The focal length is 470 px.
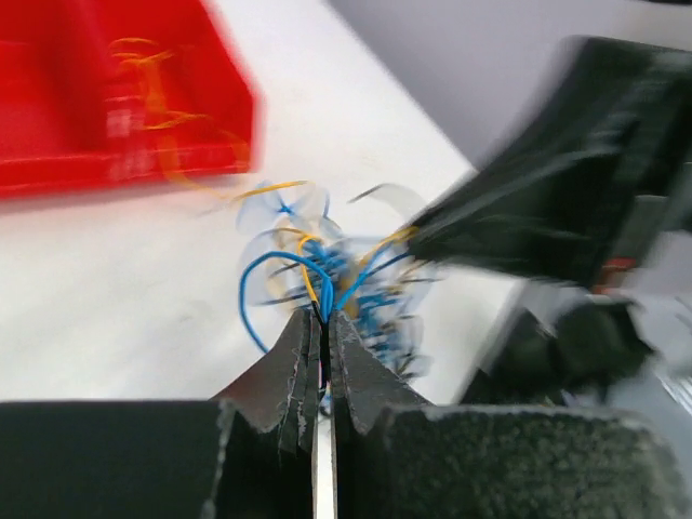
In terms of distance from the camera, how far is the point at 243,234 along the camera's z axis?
43.4 centimetres

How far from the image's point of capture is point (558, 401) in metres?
0.496

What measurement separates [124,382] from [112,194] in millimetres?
158

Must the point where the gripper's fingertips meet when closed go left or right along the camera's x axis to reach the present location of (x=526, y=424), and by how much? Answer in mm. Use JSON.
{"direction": "right", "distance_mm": 19}

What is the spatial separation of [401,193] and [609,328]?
0.893 feet

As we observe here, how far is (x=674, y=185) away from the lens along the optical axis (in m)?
0.192

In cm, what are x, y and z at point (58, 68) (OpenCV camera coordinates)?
(-25.2, -16.7, 40.1)

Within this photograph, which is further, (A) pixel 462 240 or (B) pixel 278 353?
(A) pixel 462 240

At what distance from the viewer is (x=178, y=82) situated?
1.541ft

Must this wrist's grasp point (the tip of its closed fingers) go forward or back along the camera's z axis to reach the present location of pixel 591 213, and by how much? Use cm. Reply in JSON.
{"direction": "forward", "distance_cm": 5.8}

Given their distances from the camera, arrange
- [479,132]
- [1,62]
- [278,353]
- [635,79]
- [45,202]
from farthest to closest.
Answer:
[479,132] → [1,62] → [45,202] → [635,79] → [278,353]

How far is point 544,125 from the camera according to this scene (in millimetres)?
207

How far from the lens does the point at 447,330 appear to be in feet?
1.698

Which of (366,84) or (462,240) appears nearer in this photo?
(462,240)

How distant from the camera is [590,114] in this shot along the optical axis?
19.0 centimetres

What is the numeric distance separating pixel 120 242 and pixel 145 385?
11.6 centimetres

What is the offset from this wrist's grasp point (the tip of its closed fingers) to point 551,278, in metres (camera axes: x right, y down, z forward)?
(0.103, -0.011, 0.073)

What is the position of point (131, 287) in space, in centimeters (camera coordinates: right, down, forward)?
(-16.6, 2.1, 35.5)

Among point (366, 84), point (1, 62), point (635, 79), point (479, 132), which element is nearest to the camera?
point (635, 79)

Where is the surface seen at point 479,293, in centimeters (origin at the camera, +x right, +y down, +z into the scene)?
(16.1, 4.1, 57.4)

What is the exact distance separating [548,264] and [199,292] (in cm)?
27.1

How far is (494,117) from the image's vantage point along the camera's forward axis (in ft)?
2.327

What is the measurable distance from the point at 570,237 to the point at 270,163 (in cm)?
34.5

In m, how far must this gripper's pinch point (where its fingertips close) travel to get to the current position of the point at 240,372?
0.246

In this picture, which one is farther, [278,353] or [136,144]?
[136,144]

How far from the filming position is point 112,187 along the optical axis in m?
0.356

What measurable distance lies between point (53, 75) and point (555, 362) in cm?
54.6
